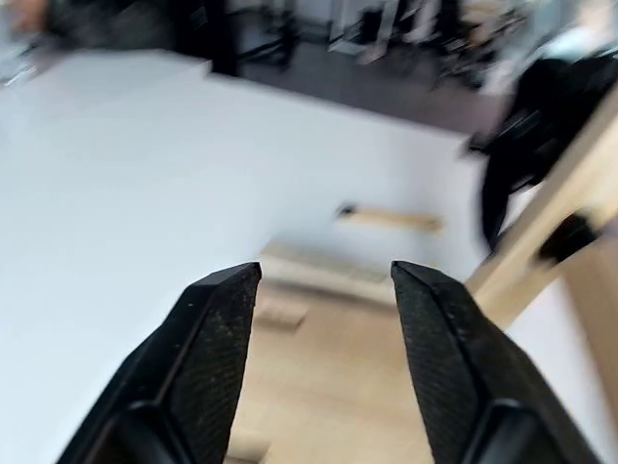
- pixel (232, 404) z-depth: 7.2 cm
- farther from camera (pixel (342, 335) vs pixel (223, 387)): pixel (342, 335)
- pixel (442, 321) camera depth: 6.2 cm
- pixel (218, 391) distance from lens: 6.5 cm
